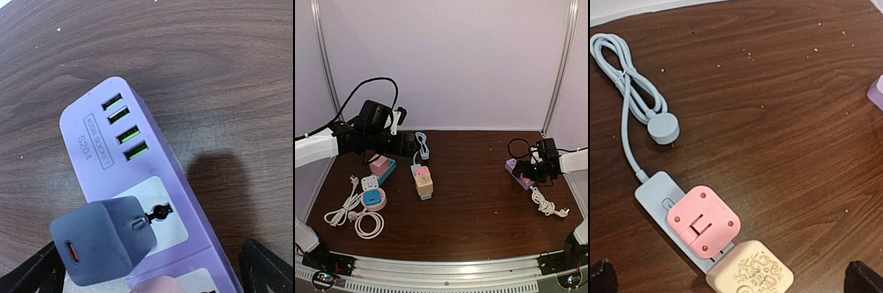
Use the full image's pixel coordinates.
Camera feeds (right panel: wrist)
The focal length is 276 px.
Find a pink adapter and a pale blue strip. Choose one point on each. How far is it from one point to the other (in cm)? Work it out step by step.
Pink adapter: pixel (702, 221), depth ≈ 26.5 cm
Pale blue strip: pixel (653, 194), depth ≈ 28.5 cm
Difference across the image ≈ 5.9 cm
Depth difference = 28.5 − 26.5 = 2.0 cm
Total distance = √(difference across the image² + depth difference²) = √(5.9² + 2.0²) = 6.2 cm
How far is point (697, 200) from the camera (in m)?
0.27
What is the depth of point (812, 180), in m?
0.36
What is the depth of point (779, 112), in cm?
39.8
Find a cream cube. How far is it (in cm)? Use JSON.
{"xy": [749, 279], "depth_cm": 21.2}
